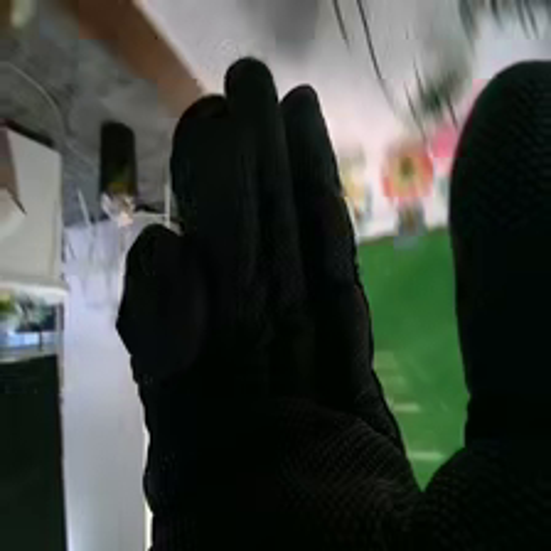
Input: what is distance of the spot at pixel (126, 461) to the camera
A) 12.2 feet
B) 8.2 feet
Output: B
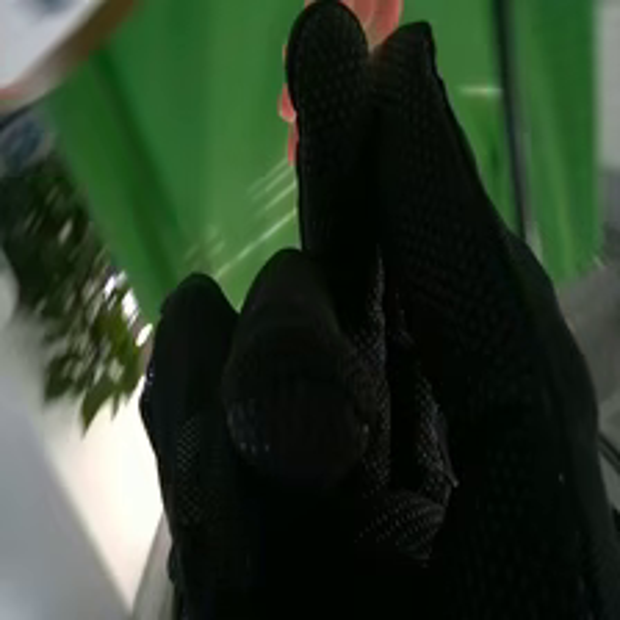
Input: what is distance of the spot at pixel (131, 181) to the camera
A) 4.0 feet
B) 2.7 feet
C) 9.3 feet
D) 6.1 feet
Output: A
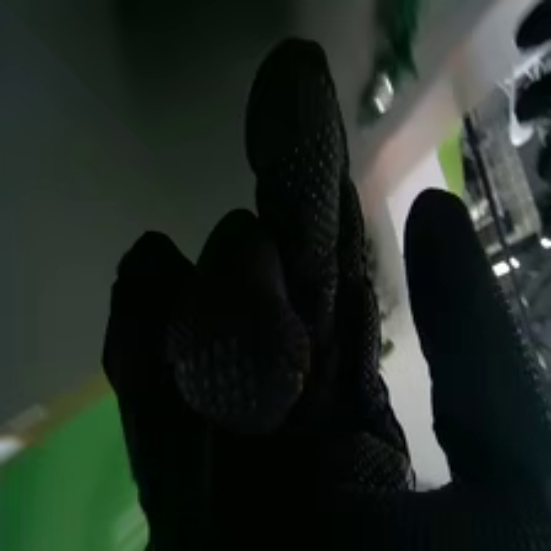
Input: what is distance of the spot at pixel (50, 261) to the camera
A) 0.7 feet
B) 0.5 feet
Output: B
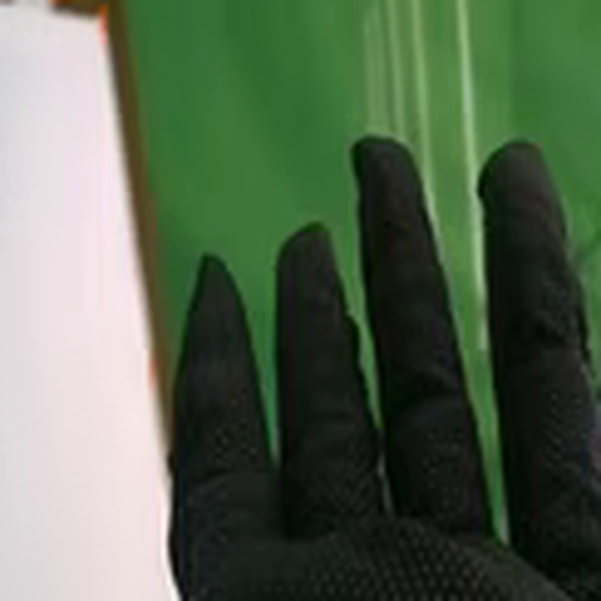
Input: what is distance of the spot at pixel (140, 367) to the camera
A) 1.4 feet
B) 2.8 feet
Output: A
